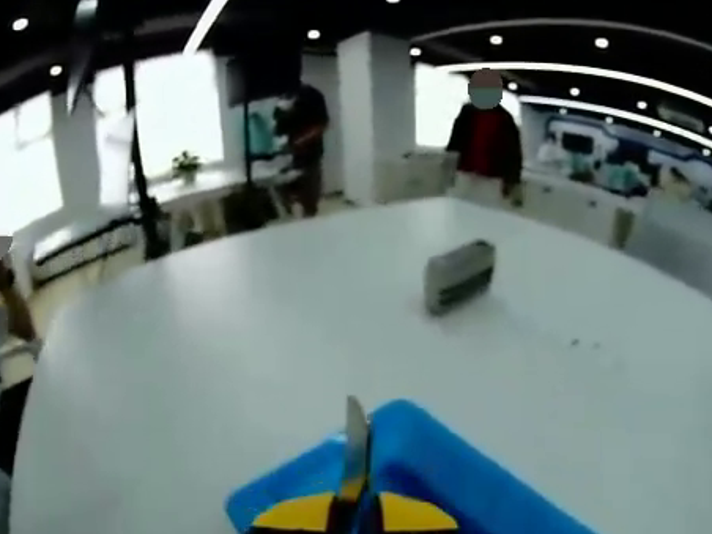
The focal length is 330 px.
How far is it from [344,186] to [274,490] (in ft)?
14.647

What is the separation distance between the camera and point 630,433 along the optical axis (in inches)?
7.56

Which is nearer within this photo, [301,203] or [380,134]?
[301,203]

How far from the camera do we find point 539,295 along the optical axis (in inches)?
17.05

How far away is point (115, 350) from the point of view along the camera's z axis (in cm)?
33.1

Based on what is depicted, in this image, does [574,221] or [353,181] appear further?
[353,181]

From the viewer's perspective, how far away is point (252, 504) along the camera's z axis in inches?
5.00

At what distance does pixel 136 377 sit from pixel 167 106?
3.972 metres

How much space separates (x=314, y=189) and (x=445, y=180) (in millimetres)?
1089

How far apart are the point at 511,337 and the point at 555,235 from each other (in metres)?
0.542

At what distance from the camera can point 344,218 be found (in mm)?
826

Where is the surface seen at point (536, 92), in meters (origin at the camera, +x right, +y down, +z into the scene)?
(3.120, -3.274, 4.740)

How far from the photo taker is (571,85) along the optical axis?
4.100 meters

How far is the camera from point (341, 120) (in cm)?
411.0

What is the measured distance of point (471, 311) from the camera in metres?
0.393

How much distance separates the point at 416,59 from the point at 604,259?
472.6cm

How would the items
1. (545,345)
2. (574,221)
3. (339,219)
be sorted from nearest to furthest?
(545,345)
(339,219)
(574,221)

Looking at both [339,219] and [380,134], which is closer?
[339,219]

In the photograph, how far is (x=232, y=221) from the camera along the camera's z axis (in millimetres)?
2411

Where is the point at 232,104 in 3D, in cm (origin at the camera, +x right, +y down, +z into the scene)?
(-68.7, -96.2, 167.1)

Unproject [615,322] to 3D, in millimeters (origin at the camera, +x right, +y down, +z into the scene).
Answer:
(364, 57, 363)

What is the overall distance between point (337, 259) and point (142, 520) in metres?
0.472

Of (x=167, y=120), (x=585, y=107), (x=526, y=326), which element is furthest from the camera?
(x=585, y=107)
